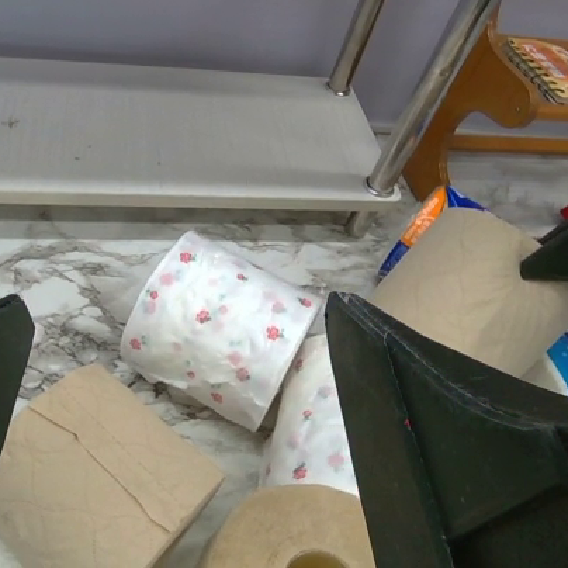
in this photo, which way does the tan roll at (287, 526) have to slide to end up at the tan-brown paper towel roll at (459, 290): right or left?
Right
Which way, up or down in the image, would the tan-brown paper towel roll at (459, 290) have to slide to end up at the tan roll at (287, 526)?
Down
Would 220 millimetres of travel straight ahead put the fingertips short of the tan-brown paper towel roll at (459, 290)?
No
